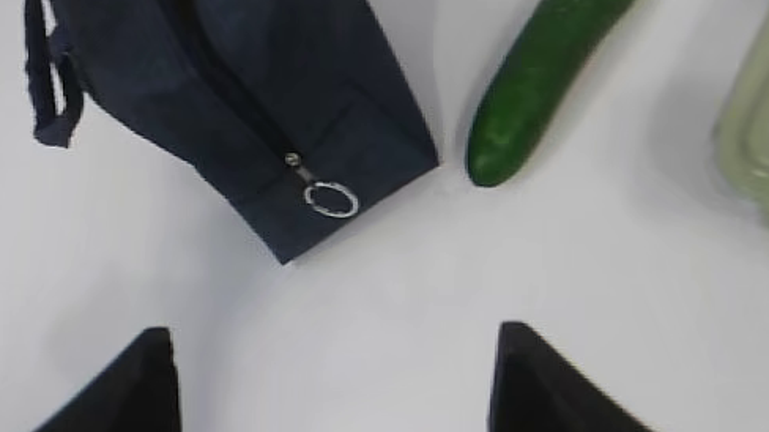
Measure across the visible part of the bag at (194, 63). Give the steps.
Real size ≈ 20.0 cm
Edge pixels: (27, 69), (394, 58)
Size in the image = √((394 − 27)² + (69 − 58)²) = 367 px
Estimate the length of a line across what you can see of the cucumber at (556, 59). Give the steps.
Real size ≈ 3.8 cm
Edge pixels: (521, 35), (577, 73)
Size in the image = √((577 − 521)² + (73 − 35)²) = 68 px
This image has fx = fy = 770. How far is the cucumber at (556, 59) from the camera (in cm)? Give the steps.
Depth = focal length × real size ÷ size in the image = 770 × 3.8 ÷ 68 = 43.0 cm
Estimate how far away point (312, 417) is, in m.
0.448
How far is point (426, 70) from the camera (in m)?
0.516
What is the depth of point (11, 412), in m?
0.562
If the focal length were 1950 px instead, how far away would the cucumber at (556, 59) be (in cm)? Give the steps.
Depth = focal length × real size ÷ size in the image = 1950 × 3.8 ÷ 68 = 109.0 cm
